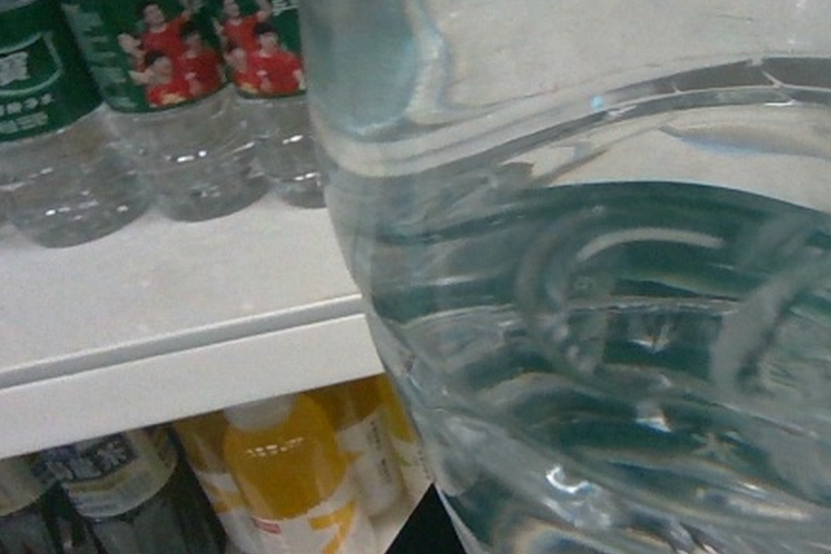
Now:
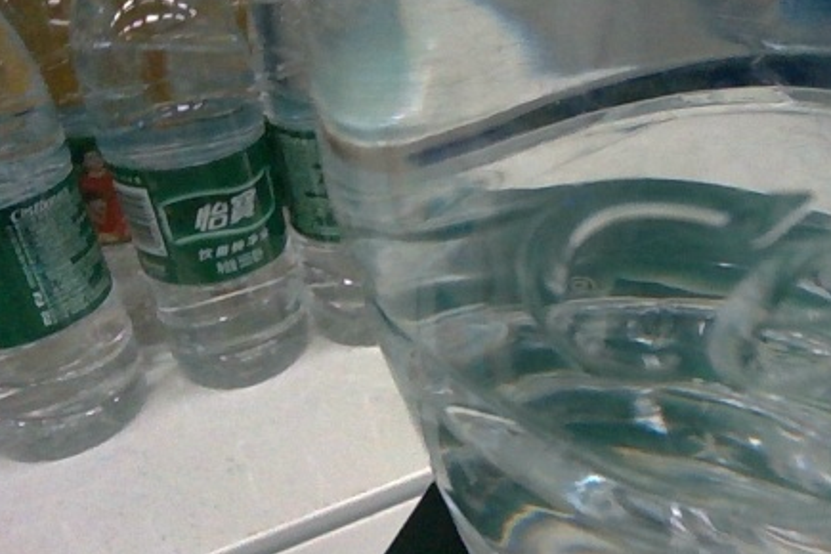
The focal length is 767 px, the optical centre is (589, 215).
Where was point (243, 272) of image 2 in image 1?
[31, 133]
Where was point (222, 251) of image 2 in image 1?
[1, 110]
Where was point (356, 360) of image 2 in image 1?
[172, 231]
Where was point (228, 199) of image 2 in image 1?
out of view
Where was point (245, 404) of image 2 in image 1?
[57, 259]
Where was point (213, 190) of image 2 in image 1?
out of view
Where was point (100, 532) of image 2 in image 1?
out of view
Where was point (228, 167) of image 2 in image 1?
out of view
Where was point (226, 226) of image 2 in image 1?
out of view
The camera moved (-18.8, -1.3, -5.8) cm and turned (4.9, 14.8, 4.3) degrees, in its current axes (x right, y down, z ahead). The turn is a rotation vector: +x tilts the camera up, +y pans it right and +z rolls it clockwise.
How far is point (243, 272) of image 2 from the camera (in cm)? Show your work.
In image 1: (31, 133)
Lens distortion: small
Without the rotation = (31, 133) rotated by (-4.9, -14.8, -4.3) degrees = (-353, 248)
Disparity in x = -353 − 243 = -596 px
Pixels from centre = -353 − 589 = -942 px
Depth = (focal length × move right − pixels from centre × move ahead) ÷ disparity = (767 × (-18.8) − (-942) × (-5.8)) ÷ (-596) = (-14419.6 − 5463.6) ÷ (-596) = -19883.2 ÷ (-596) = 33.4 cm
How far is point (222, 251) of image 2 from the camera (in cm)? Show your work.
In image 1: (1, 110)
Lens distortion: small
Without the rotation = (1, 110) rotated by (-4.9, -14.8, -4.3) degrees = (-402, 221)
Disparity in x = -402 − 222 = -624 px
Pixels from centre = -402 − 589 = -991 px
Depth = (focal length × move right − pixels from centre × move ahead) ÷ disparity = (767 × (-18.8) − (-991) × (-5.8)) ÷ (-624) = (-14419.6 − 5747.8) ÷ (-624) = -20167.4 ÷ (-624) = 32.3 cm
